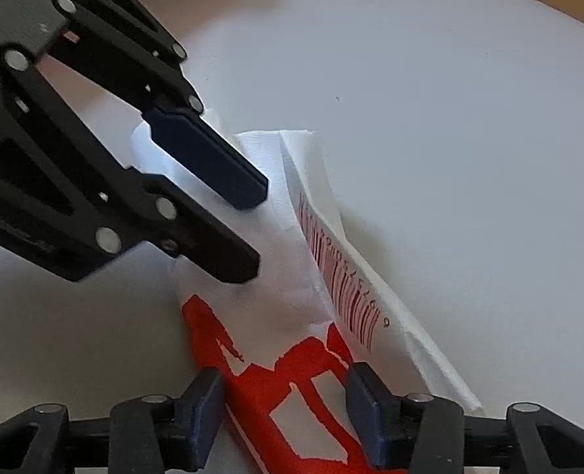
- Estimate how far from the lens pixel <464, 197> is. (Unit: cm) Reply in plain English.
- Estimated at 24.3 centimetres.
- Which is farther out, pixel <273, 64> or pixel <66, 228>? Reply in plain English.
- Pixel <273, 64> is farther.
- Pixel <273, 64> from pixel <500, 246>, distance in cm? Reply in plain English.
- About 18.1 centimetres.
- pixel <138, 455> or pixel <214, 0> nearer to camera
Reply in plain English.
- Should be pixel <138, 455>.
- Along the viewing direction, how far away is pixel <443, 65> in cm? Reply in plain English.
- Pixel <443, 65> sits about 32.6 centimetres away.
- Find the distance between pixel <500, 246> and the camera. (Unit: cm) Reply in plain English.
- Somewhere near 22.4 centimetres.
